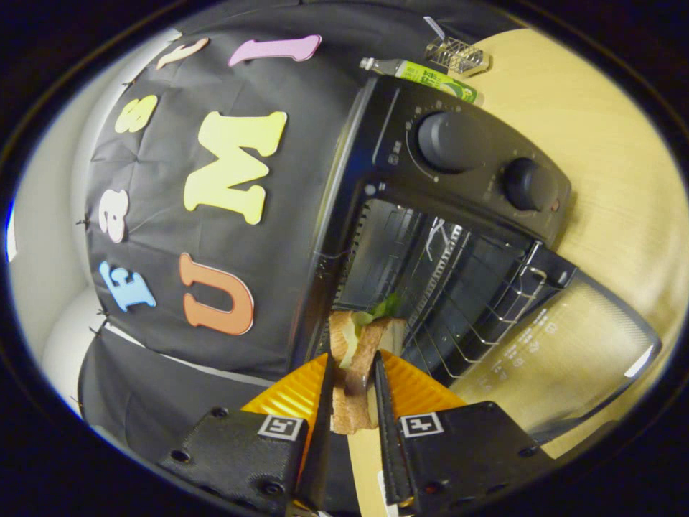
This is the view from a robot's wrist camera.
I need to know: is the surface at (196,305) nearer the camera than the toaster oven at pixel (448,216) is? No.
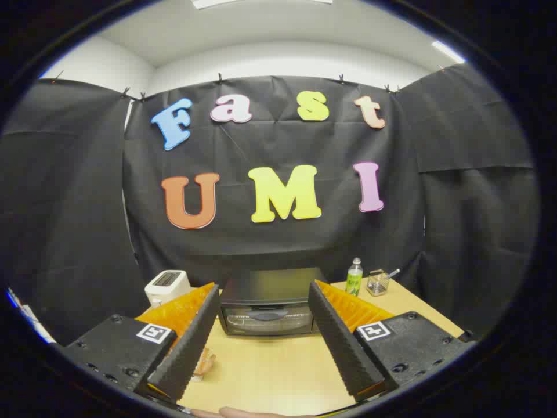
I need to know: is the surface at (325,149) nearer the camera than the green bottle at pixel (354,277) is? No.
